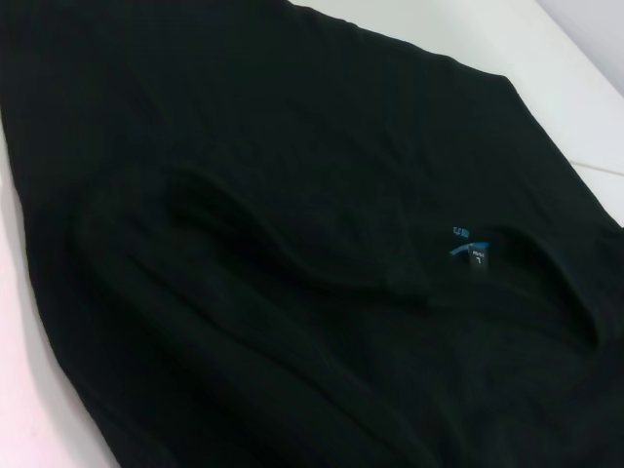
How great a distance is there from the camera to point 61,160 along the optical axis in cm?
24.5

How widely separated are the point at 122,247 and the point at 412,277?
0.503 feet

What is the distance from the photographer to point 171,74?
0.323 meters

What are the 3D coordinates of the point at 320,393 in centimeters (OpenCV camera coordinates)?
(0.6, 6.1, 23.1)

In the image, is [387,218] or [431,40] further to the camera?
[431,40]

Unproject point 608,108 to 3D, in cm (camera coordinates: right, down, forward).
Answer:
(39.5, -16.7, 78.1)

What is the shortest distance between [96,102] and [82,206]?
0.226 feet

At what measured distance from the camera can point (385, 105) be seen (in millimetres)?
436

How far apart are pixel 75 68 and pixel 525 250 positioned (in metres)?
0.295

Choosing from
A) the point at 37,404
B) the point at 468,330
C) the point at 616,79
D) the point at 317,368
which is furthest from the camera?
the point at 616,79

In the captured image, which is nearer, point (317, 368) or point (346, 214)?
point (317, 368)

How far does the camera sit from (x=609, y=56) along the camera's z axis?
88.7cm

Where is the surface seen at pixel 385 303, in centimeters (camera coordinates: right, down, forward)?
(3.9, 3.3, 29.1)

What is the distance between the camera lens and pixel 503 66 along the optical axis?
0.654m

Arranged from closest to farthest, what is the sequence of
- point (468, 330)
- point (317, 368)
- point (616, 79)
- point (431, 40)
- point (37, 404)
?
point (37, 404)
point (317, 368)
point (468, 330)
point (431, 40)
point (616, 79)

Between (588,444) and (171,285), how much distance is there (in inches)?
8.93

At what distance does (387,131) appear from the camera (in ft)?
1.352

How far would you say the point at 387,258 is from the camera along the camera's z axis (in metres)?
0.314

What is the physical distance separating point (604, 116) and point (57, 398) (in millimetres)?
739

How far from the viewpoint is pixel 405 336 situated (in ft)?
0.933

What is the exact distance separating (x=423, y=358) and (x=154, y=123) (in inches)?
6.75

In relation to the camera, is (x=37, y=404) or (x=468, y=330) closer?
(x=37, y=404)

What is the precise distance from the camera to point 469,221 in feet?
1.279
